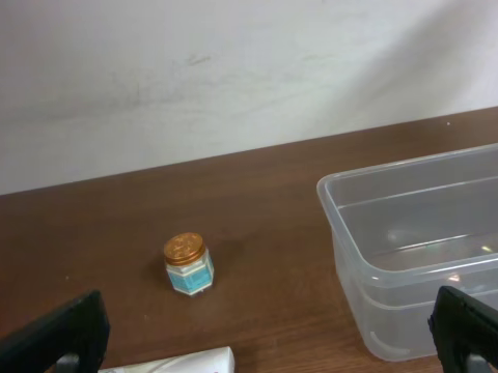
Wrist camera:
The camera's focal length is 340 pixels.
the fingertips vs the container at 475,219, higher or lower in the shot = lower
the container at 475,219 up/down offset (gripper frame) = down 10.7cm
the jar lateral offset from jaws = left 7.7cm
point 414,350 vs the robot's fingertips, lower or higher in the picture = lower
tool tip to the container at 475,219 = 32.1cm
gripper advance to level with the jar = 17.8cm
